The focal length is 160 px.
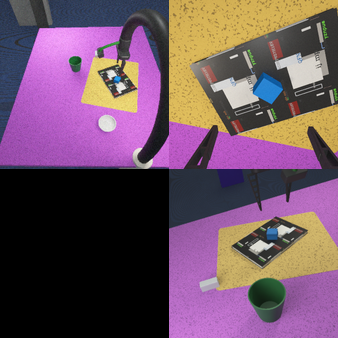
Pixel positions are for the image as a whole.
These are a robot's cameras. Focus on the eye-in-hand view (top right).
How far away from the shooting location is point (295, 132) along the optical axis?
13.33 inches

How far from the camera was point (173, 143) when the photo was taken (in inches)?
14.02

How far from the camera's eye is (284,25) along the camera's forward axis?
25.0 centimetres

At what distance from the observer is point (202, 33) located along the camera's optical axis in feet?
0.844

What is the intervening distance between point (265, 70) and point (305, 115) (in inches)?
5.22

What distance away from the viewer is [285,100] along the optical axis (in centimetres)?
29.2

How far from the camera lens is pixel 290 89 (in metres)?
0.283

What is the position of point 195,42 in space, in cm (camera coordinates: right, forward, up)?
(-9.3, 26.3, 6.8)

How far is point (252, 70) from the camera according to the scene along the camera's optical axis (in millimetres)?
269

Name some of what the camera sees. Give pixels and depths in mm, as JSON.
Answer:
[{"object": "book", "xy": [286, 61], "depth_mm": 262}, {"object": "block", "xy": [267, 88], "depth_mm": 253}]

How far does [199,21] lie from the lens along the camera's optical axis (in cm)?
25.0

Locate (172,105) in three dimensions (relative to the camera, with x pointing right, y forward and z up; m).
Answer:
(-0.157, 0.313, -0.040)

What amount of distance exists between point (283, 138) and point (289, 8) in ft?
0.836
